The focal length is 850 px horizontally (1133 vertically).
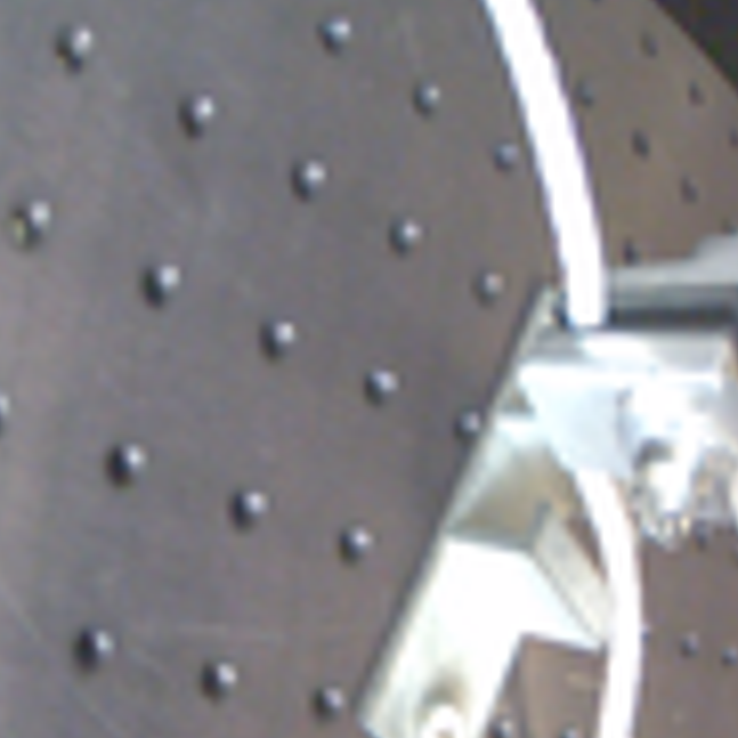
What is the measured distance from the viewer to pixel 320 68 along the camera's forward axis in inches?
6.92

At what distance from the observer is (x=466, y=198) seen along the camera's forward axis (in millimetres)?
198

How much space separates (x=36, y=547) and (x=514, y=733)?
0.402ft

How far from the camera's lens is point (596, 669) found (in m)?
0.222

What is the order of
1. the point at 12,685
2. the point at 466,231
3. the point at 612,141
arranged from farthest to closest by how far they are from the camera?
the point at 612,141 > the point at 466,231 > the point at 12,685

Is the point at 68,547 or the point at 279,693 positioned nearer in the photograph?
the point at 68,547

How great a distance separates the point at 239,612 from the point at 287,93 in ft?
0.259

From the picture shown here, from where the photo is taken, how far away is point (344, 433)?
6.98 inches

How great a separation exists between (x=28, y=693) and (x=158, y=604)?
0.027 meters

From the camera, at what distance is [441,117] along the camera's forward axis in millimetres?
194

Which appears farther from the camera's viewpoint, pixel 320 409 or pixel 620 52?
pixel 620 52

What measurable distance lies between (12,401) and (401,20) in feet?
0.350

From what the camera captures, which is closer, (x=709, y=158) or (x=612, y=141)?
(x=612, y=141)

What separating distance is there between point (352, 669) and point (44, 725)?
66 millimetres

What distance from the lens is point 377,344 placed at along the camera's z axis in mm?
182

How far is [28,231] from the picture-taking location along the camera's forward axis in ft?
0.463

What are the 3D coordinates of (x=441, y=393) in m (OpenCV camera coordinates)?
(0.017, 0.004, 0.193)

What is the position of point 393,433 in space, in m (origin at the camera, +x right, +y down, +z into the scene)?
(0.005, 0.011, 0.184)

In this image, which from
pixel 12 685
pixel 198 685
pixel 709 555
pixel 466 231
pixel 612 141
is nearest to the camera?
pixel 12 685

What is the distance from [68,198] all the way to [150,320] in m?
0.023

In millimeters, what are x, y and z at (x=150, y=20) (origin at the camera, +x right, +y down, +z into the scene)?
(-42, -50, 154)

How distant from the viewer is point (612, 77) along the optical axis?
23.2cm

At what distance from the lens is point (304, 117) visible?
173 mm
